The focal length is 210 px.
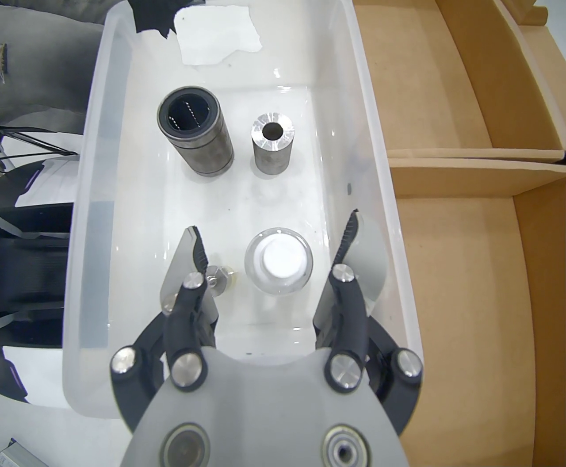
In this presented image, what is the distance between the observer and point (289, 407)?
51 millimetres

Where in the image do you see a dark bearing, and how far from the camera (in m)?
[194,130], 0.163 m

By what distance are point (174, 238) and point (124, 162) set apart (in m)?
0.083

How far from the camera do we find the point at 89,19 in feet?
1.176

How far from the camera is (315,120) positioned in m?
0.244

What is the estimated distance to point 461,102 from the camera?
0.820 feet

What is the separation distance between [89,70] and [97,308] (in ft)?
1.449

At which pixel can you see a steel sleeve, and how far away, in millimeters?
[273,143], 182 millimeters

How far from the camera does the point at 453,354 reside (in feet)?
0.649

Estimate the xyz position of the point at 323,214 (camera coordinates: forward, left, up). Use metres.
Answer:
(0.227, -0.048, 0.011)

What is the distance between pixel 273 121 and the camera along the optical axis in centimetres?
18.6

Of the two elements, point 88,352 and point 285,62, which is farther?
point 285,62

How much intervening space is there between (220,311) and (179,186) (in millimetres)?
139

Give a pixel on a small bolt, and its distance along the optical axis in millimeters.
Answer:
[219,279], 169 millimeters

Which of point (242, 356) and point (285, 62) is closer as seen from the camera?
point (242, 356)

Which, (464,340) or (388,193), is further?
(464,340)

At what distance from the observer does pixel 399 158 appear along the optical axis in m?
0.164

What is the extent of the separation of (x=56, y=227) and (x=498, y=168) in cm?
86.2

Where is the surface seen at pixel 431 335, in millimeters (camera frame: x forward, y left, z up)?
(201, -154, -112)

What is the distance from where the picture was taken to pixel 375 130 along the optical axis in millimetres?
135

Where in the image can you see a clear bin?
(376,145)
